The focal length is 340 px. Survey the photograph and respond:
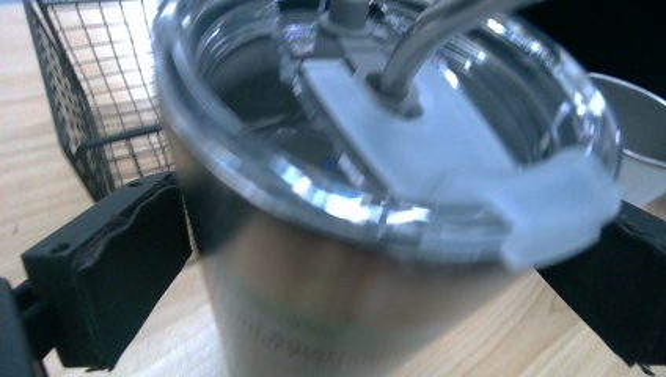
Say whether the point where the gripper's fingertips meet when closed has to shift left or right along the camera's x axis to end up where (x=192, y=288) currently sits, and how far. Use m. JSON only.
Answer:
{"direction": "left", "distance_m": 0.090}

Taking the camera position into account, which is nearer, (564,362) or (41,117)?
(564,362)

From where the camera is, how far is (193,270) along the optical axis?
199mm

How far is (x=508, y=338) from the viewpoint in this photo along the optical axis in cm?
20.3

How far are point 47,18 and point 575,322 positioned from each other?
38.8 cm

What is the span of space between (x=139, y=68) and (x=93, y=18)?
0.399 ft

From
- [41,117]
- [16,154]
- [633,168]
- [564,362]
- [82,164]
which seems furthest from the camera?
[41,117]

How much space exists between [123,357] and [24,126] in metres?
0.194

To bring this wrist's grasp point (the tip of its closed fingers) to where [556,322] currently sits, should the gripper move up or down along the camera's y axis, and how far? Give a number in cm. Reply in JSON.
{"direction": "down", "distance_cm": 8.3}

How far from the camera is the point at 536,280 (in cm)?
23.3

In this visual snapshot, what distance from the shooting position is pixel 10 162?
0.740 feet

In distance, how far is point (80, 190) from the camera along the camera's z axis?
22.1cm

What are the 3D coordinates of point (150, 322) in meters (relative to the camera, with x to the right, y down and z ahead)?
(-0.096, 0.070, 0.178)

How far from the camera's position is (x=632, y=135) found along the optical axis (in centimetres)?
21.4

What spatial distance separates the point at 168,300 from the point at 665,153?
0.303 m

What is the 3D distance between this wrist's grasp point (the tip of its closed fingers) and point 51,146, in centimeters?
24.7

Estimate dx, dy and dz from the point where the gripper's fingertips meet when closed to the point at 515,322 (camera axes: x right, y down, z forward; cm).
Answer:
(10.4, 8.1, 9.9)

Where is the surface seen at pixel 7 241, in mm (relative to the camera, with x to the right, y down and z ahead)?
(-185, 30, 192)

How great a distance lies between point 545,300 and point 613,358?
4.5cm

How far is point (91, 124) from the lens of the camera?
0.831 ft

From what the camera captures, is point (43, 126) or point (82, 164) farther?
point (43, 126)

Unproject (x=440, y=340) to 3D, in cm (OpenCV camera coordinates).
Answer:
(6.2, 8.8, 19.6)

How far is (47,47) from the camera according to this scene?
0.195 meters

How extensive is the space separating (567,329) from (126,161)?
31.5 cm

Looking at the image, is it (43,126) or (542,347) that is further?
(43,126)

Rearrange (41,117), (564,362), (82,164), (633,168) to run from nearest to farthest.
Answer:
(82,164) → (633,168) → (564,362) → (41,117)

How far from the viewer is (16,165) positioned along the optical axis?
225mm
